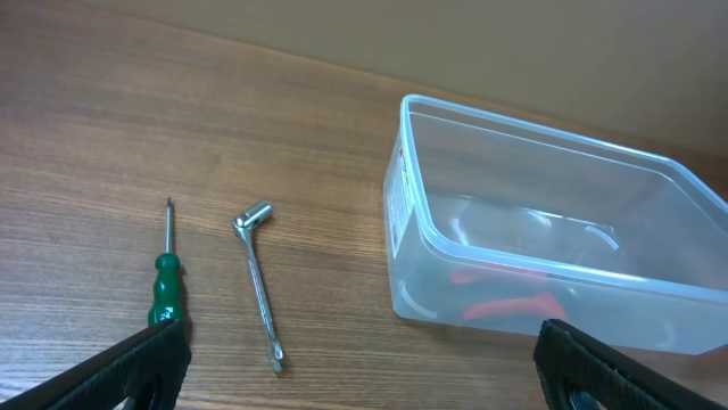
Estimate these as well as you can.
Moving forward 32cm along where it's aimed, does the hand stay short of the pliers at (512, 305)?
no
Looking down the gripper's axis, how far ahead of the tips is the green-handled screwdriver at (166, 290)? Give it in cm. No need to be exact.
11
Is the pliers at (512, 305) positioned to the left or right of the gripper in this frame?
right
After going 25cm forward, am I still short of the metal L-shaped wrench at (259, 285)?
no
Is the green-handled screwdriver at (166, 290) on the left or right of the gripper as seen in the photo?
left
State whether the metal L-shaped wrench at (259, 285) appears left or right of the gripper.
left
